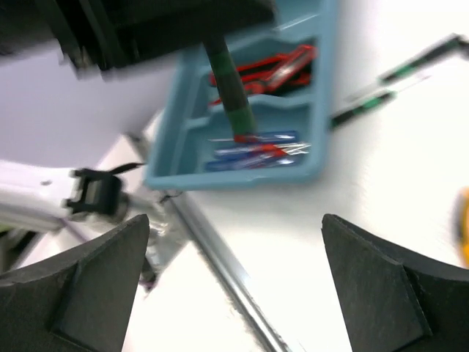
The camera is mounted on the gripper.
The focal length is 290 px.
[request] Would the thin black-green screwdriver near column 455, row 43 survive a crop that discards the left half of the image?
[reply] yes
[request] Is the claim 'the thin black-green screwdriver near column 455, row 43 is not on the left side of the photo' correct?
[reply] yes
